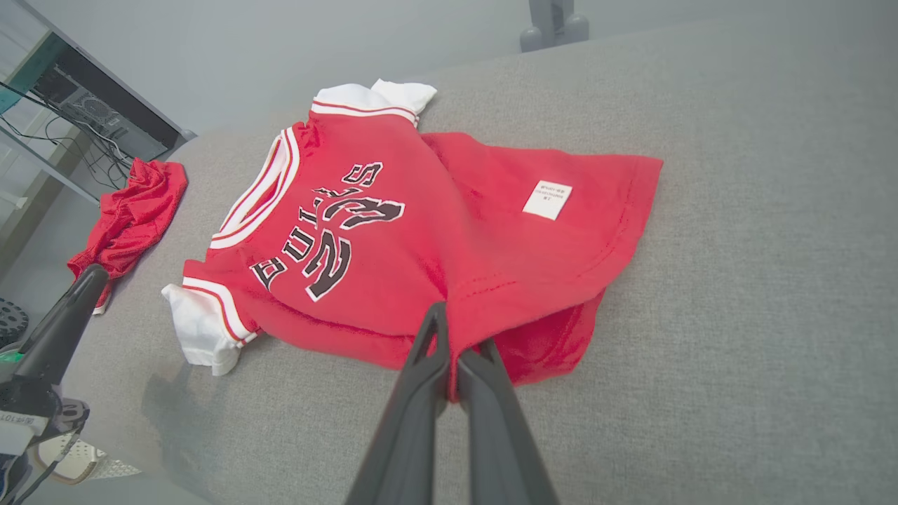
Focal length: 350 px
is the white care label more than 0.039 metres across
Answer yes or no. no
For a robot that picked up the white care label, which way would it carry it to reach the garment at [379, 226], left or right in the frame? left
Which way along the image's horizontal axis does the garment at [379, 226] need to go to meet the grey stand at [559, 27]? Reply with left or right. right
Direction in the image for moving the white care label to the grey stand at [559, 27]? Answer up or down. up
